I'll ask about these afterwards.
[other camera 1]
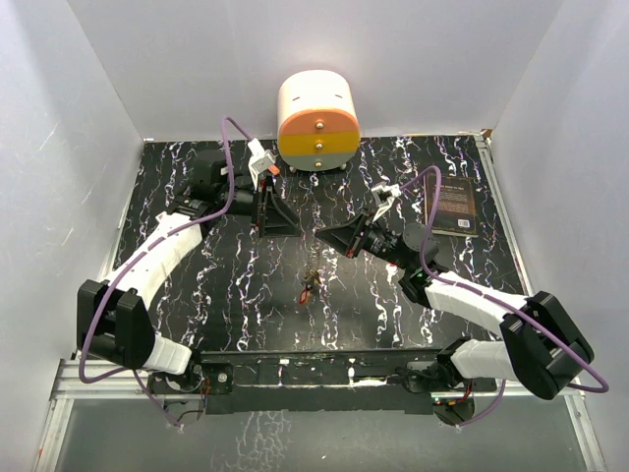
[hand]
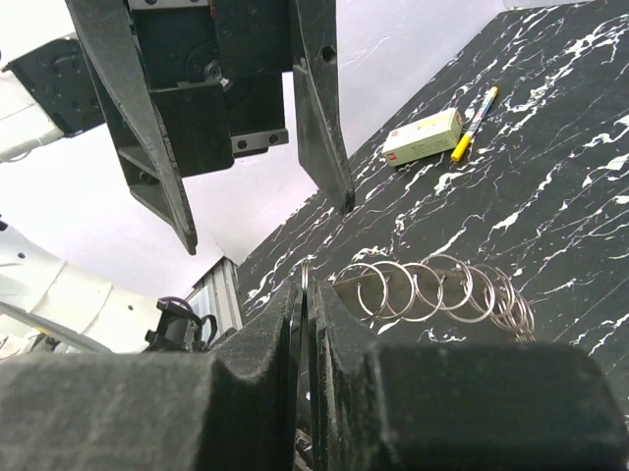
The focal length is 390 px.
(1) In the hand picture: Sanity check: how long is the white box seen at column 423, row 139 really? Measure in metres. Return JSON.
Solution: {"estimate_m": 0.120}
